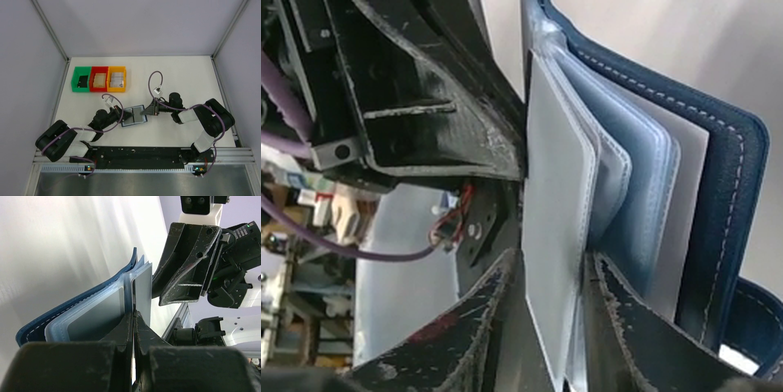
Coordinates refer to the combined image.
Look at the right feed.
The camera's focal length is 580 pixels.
How far from the tips of my gripper is the pale leaf at pixel column 566, row 192?
about 1.9 cm
